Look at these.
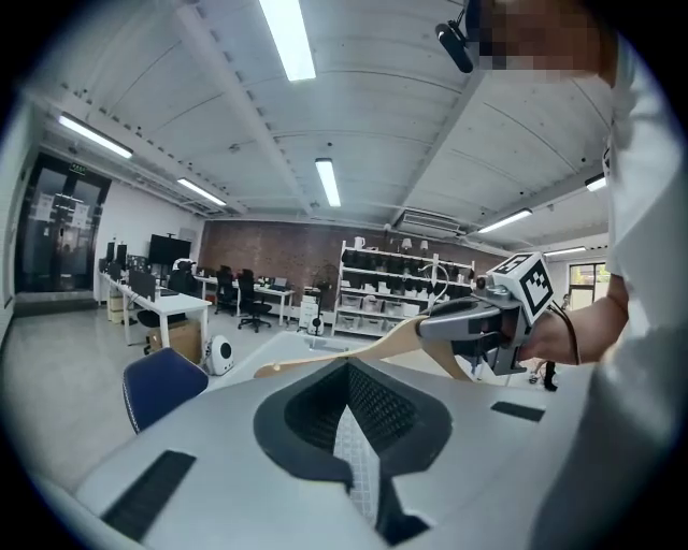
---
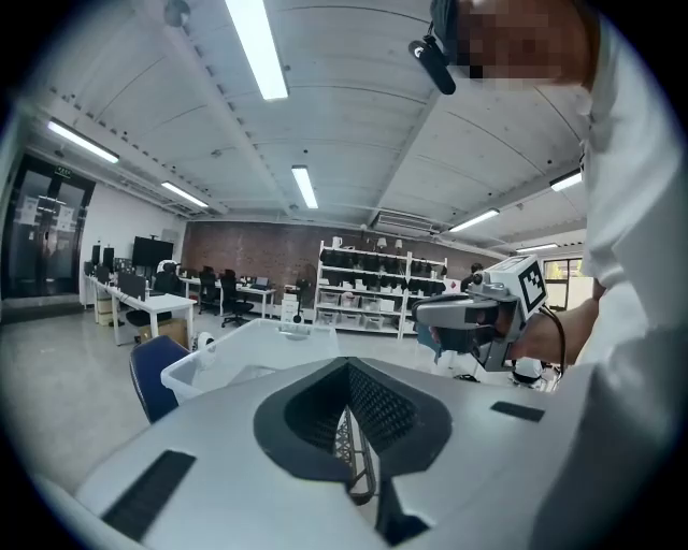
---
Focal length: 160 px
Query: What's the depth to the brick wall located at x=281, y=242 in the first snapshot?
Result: Maybe 4.06 m.
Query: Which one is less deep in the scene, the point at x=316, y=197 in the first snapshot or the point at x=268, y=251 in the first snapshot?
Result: The nearer one is the point at x=316, y=197 in the first snapshot.
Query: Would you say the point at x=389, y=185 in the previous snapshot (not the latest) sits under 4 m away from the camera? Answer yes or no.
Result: Yes
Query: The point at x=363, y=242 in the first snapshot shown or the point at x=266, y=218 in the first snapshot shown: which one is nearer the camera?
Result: The closer one is the point at x=363, y=242 in the first snapshot shown.
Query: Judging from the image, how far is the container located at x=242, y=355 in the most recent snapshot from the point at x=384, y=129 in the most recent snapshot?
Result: About 2.34 m apart.
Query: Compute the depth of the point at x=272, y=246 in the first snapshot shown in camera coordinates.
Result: The point at x=272, y=246 in the first snapshot shown sits about 4.06 m away.
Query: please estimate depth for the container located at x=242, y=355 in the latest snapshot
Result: Depth: 0.65 m.
